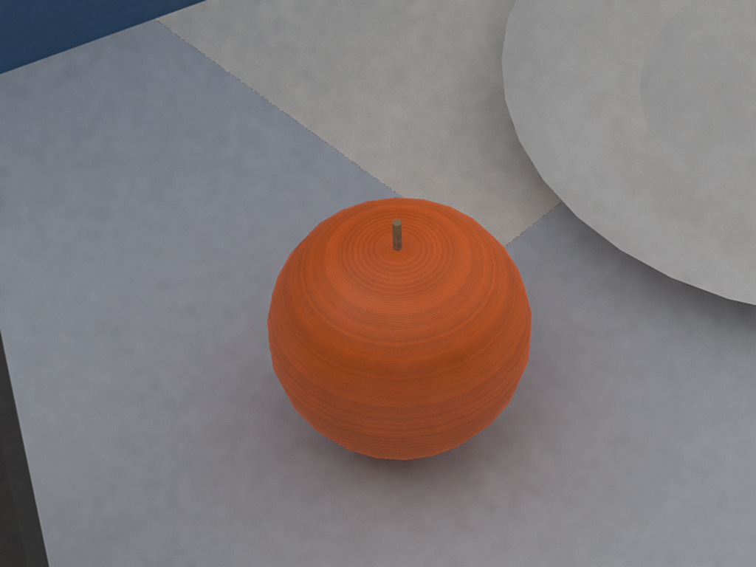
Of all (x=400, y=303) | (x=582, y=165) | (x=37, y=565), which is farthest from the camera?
(x=582, y=165)

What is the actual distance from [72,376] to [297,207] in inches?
3.66

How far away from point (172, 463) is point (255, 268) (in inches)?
3.02

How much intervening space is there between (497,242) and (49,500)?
14.7cm

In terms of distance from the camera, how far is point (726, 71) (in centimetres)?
84.1

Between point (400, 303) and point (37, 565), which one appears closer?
point (37, 565)

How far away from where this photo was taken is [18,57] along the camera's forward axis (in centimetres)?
85.2

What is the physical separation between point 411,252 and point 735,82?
0.580 ft

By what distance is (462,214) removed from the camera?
0.731 meters

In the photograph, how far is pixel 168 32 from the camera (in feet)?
2.838

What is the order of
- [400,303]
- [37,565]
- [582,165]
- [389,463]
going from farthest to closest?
[582,165] > [389,463] > [400,303] > [37,565]

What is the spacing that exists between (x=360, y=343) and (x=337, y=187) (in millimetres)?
126

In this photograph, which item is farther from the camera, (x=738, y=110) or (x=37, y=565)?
(x=738, y=110)

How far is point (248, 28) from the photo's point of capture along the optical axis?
2.838ft

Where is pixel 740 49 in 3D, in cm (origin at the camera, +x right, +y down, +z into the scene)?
(11.8, -7.6, 84.7)

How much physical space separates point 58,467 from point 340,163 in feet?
0.468

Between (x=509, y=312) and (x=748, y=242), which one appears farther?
(x=748, y=242)

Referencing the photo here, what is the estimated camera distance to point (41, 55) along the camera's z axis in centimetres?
85.6

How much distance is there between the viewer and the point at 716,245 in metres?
0.782

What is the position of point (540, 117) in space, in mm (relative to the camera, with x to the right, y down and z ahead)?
(51, -52, 815)

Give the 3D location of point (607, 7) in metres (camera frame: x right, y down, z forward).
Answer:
(0.075, -0.090, 0.853)

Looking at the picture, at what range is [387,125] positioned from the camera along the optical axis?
2.737ft

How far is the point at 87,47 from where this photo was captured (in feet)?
2.825
